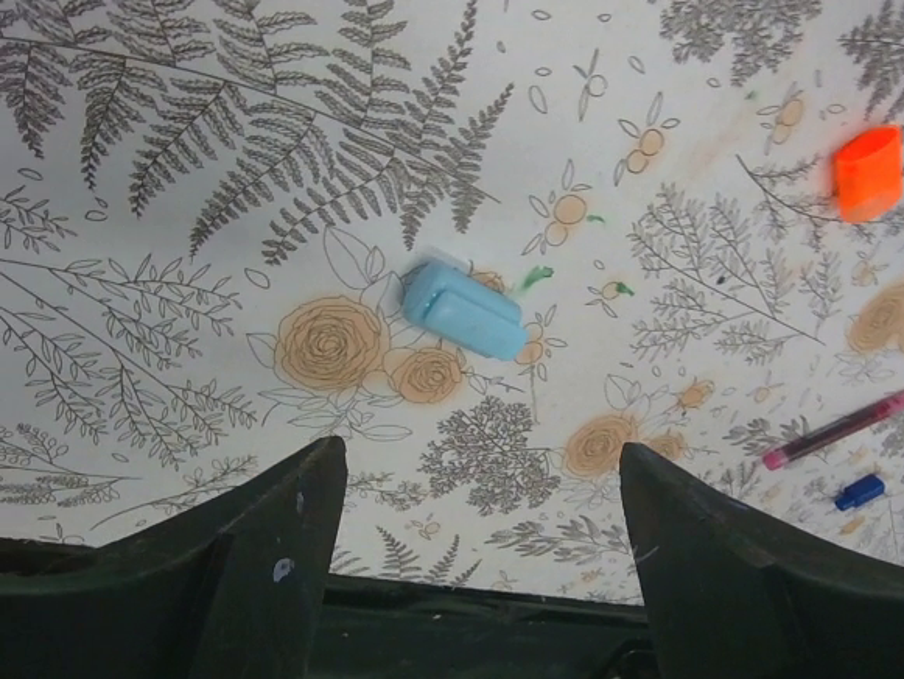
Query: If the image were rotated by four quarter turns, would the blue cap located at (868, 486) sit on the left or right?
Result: right
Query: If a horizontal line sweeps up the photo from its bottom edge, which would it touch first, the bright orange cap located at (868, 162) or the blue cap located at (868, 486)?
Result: the blue cap
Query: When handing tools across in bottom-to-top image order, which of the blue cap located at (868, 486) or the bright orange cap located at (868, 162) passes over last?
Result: the bright orange cap
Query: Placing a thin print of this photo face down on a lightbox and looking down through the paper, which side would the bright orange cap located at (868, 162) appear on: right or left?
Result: left
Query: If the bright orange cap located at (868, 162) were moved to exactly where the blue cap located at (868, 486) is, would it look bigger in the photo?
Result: no
